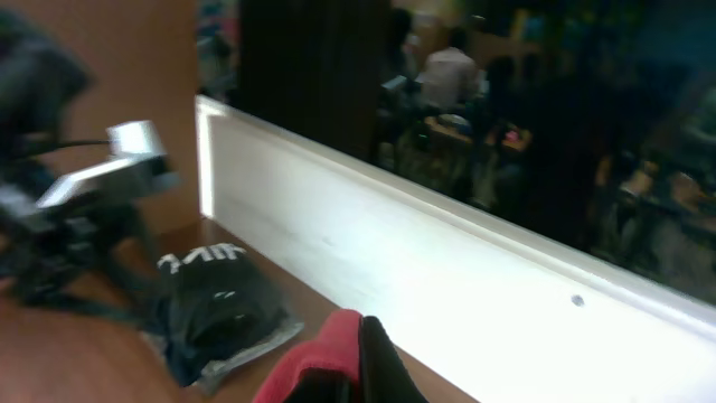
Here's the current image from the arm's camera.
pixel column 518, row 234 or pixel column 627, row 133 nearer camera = pixel column 627, row 133
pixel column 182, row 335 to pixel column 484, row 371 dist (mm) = 603
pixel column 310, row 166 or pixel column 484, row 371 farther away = pixel column 310, row 166
